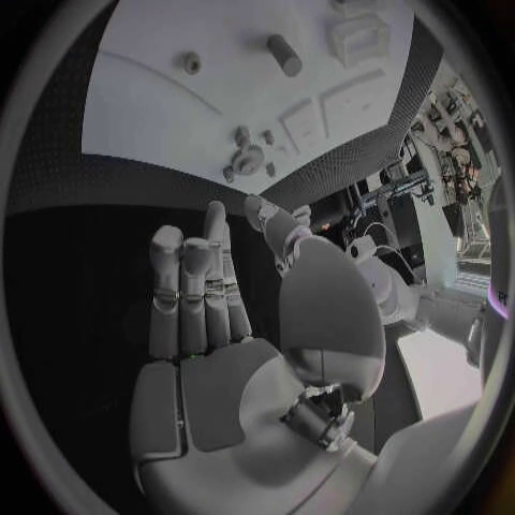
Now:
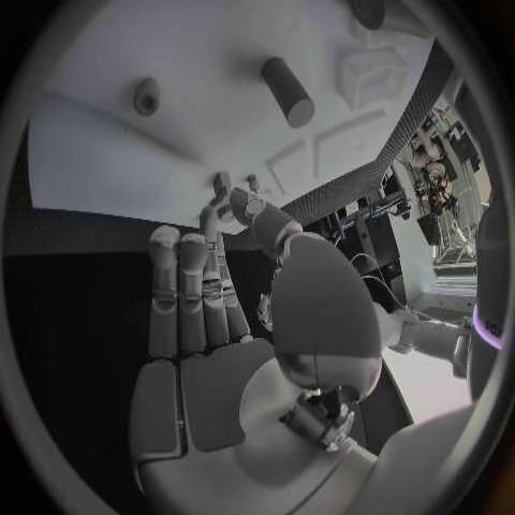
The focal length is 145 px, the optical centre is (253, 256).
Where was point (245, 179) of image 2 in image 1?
[261, 134]
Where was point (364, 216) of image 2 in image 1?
[386, 194]
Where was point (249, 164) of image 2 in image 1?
[264, 118]
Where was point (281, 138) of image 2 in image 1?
[289, 97]
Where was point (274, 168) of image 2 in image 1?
[286, 124]
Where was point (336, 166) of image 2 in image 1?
[346, 127]
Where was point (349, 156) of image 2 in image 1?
[356, 116]
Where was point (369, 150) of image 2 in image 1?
[377, 112]
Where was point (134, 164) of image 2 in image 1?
[174, 116]
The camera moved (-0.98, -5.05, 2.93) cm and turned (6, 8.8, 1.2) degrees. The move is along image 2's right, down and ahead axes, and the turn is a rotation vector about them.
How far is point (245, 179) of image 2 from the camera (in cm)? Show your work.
Same point in image 1: (261, 134)
Lens distortion: too large to triangulate
Depth by eye ≈ 18.4 cm
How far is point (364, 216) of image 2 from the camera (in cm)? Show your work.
Same point in image 1: (386, 194)
Lens distortion: too large to triangulate
Depth by eye ≈ 92.2 cm
